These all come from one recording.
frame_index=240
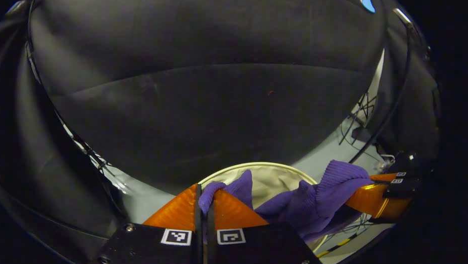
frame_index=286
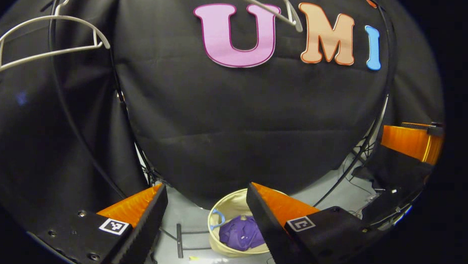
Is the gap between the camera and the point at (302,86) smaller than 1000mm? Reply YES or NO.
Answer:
YES
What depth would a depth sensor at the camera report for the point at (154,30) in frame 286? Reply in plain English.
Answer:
Seen from the camera, the point at (154,30) in frame 286 lies at a depth of 405mm.
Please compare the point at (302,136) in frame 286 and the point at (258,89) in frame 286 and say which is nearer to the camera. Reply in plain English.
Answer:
When the point at (302,136) in frame 286 and the point at (258,89) in frame 286 are compared by distance to the camera, the closer is the point at (258,89) in frame 286.
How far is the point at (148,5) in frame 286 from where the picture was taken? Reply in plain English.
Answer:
Relative to the camera, the point at (148,5) in frame 286 sits at a depth of 339mm.
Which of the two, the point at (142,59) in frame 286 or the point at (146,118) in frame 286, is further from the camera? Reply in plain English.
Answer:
Checking the point at (142,59) in frame 286 against the point at (146,118) in frame 286, the farther from the camera turns out to be the point at (146,118) in frame 286.
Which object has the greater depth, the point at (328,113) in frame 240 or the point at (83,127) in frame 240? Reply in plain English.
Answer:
Of the point at (328,113) in frame 240 and the point at (83,127) in frame 240, the camera is farther from the point at (328,113) in frame 240.
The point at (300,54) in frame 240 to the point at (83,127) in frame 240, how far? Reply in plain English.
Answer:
Going straight from the point at (300,54) in frame 240 to the point at (83,127) in frame 240 covers 689mm.
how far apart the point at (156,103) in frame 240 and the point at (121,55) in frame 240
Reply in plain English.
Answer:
The distance separating the point at (156,103) in frame 240 and the point at (121,55) in frame 240 is roughly 168mm.
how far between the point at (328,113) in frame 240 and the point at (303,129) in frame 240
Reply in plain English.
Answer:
Straight-line distance, the point at (328,113) in frame 240 to the point at (303,129) in frame 240: 135mm.
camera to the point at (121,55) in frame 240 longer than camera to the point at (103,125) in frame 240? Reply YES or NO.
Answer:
NO
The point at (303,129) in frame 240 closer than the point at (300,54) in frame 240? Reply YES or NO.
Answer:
NO
